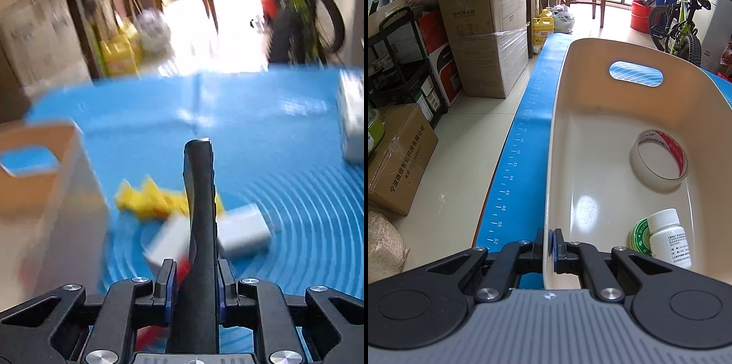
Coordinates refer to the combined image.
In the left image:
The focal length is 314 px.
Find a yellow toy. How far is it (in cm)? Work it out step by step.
Location: (152, 201)
Opposite edges: (149, 177), (152, 219)
Span in the image = √((152 − 149)² + (219 − 177)²) = 42 px
True span ≈ 4.5 cm
Depth = focal length × true span / span in the image = 314 × 4.5 / 42 = 33.6 cm
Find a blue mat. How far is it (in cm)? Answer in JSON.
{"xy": [344, 220], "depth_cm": 28.5}
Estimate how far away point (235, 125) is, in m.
0.403
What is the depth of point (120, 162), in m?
0.388
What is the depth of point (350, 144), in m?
0.315
